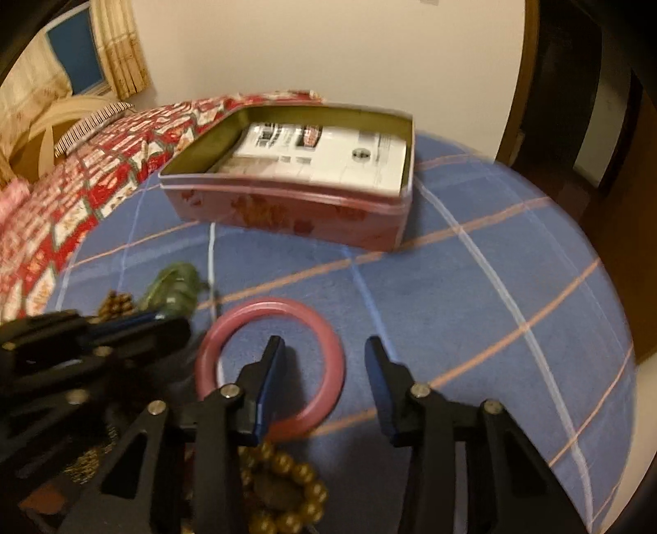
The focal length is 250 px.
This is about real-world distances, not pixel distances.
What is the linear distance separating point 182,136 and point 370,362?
42.3 centimetres

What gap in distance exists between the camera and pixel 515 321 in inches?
4.91

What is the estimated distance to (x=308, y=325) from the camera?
0.446 ft

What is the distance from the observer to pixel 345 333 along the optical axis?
13.3 centimetres

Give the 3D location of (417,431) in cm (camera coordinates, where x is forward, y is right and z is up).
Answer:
(6.1, 2.9, -4.5)

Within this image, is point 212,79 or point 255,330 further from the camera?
point 212,79

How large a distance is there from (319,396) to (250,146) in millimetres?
266

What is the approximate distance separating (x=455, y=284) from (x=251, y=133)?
0.899 ft

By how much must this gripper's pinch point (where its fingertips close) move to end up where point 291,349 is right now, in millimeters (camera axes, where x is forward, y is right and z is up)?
(0, -17, 0)

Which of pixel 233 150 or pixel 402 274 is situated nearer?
pixel 402 274

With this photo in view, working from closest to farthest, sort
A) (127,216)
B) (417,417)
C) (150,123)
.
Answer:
1. (417,417)
2. (127,216)
3. (150,123)

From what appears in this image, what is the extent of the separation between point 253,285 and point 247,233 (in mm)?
49

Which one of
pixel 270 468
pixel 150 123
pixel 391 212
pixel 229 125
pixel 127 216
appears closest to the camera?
pixel 270 468

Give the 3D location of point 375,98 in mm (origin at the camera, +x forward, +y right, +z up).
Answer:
(1064, 289, 967)

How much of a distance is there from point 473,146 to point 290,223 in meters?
1.29

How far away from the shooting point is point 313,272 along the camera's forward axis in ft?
0.51

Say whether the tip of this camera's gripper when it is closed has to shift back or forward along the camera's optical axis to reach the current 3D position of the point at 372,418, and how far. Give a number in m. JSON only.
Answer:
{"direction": "back", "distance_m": 0.023}

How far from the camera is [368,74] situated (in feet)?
3.15

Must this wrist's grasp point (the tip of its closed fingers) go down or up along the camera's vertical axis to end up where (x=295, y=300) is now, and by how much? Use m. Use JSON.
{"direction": "up", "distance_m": 0.025}

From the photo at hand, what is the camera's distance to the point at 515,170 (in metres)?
1.33

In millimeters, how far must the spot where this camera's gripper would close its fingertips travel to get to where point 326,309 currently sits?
24

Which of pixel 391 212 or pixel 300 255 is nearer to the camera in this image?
pixel 391 212

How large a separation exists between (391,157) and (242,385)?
0.24 metres

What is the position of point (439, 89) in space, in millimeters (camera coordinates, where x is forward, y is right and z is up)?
(839, 562, 905)

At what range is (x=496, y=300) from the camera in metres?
0.14

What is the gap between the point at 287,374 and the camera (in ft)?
0.40

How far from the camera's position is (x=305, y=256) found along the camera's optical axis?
165 millimetres
